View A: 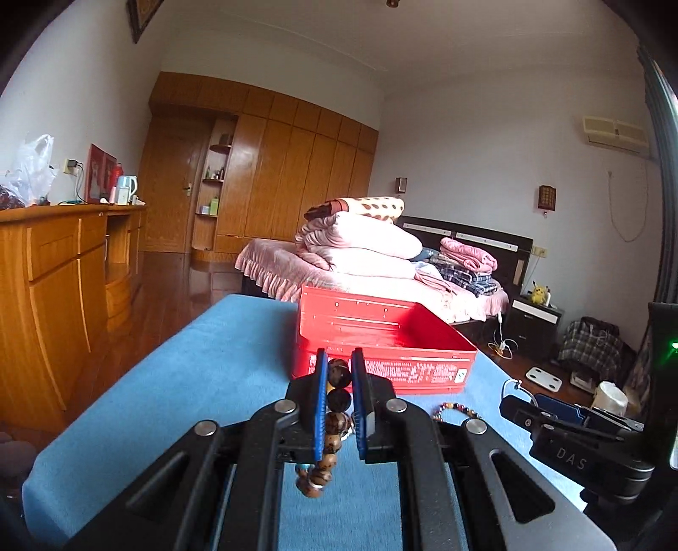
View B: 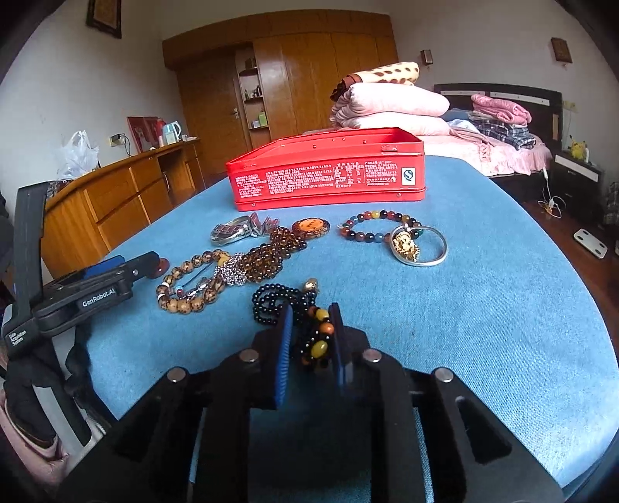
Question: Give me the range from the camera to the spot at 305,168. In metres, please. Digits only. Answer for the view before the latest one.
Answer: 3.44

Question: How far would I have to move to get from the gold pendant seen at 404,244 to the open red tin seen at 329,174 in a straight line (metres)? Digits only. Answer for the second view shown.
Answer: 0.13

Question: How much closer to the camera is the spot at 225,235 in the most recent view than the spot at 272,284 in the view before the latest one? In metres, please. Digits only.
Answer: 1.42

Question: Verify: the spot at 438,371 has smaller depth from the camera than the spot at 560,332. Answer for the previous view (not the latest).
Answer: yes

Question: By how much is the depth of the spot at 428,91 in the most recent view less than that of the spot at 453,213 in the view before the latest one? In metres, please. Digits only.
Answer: 1.76

